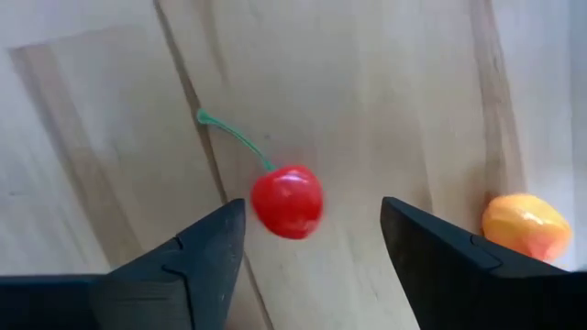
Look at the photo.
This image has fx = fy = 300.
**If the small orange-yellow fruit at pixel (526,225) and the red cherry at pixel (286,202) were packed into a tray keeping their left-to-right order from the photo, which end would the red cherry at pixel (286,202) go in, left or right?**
Left

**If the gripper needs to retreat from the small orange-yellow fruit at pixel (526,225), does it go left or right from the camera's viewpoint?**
Left

